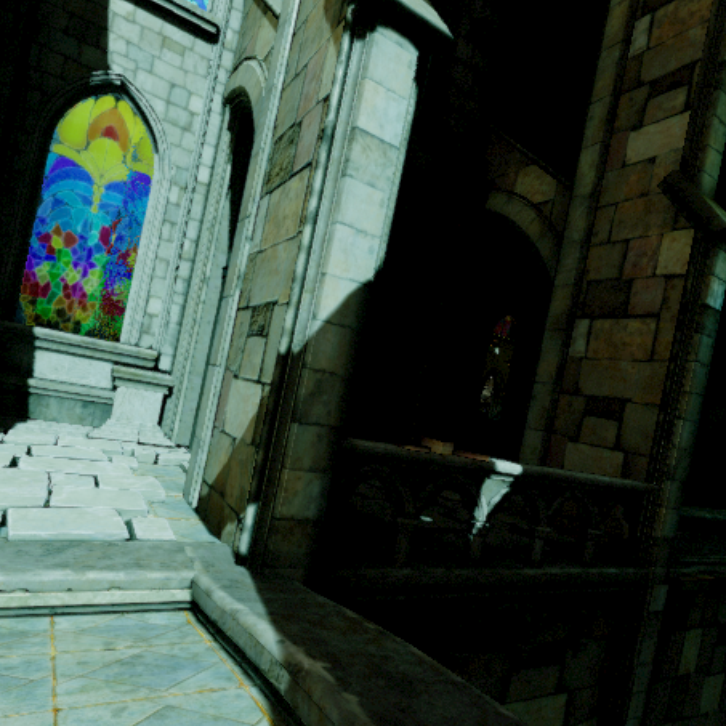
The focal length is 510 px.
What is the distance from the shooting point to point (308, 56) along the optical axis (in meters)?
5.65

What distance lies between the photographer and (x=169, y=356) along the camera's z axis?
9506 millimetres

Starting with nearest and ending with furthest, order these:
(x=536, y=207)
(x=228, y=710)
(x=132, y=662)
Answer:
(x=228, y=710) < (x=132, y=662) < (x=536, y=207)

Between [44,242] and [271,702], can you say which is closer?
[271,702]

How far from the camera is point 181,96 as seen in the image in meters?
9.58

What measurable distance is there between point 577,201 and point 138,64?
8.11 meters

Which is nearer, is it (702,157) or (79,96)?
(702,157)

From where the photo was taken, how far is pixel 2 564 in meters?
3.54

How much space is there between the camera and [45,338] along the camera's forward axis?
8.37 metres

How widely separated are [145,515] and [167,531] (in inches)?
19.4

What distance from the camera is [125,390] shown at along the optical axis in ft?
28.7

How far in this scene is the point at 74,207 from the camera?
1592cm

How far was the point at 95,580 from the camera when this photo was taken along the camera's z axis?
366 centimetres

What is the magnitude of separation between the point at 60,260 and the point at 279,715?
1663cm

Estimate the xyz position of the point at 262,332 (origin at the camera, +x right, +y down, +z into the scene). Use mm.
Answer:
(-1015, -291, 5197)

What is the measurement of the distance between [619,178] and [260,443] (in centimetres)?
791

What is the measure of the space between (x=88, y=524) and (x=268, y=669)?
2676 mm

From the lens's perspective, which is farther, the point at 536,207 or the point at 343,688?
the point at 536,207

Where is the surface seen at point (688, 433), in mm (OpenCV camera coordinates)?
(4711, 1039, 7327)

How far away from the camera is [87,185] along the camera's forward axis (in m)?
16.1

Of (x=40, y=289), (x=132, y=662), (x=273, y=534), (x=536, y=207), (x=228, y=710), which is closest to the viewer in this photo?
(x=228, y=710)

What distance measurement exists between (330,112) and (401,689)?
433cm

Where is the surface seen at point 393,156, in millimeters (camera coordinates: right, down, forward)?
(273, -1826, 4680)
